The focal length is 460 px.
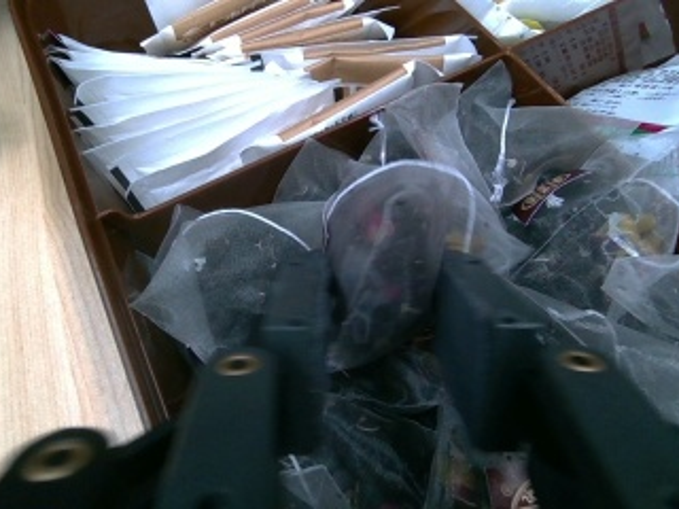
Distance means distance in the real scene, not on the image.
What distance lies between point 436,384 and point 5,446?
0.140 metres

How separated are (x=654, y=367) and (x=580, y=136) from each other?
60mm

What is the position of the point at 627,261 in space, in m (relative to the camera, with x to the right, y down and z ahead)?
(0.065, 0.002, 0.103)

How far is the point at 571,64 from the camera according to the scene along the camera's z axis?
0.531 feet

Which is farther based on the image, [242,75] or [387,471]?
[242,75]

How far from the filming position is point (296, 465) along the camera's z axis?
3.16 inches

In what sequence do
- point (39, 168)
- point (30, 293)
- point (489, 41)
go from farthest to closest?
point (39, 168), point (30, 293), point (489, 41)

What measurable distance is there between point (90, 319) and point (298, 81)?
0.110 meters

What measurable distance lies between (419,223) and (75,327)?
0.134 metres

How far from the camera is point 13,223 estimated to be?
18.3 cm

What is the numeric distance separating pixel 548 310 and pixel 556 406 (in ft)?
0.154

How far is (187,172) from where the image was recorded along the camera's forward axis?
0.412 ft

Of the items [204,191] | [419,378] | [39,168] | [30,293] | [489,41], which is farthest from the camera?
[39,168]

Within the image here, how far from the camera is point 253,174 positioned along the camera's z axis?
0.410ft

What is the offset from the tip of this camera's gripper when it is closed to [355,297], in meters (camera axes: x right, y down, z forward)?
(-0.006, 0.002, -0.024)

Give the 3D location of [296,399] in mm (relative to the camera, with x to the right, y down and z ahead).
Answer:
(-7, 22, 70)

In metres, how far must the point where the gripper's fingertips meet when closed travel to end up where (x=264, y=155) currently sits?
0.047

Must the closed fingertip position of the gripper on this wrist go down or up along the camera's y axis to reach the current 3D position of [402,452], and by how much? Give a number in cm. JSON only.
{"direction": "down", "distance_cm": 3.5}

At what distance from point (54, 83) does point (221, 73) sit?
0.048 meters

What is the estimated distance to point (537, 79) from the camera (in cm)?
13.3

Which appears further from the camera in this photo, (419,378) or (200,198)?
(200,198)

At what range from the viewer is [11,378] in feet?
0.507

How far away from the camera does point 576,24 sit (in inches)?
5.91

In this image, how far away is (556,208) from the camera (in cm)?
11.4

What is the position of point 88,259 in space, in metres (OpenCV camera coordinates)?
(-0.095, 0.002, 0.174)

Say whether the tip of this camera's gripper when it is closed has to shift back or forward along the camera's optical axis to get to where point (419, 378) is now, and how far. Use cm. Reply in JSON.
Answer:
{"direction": "back", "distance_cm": 2.1}

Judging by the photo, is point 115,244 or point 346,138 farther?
point 346,138
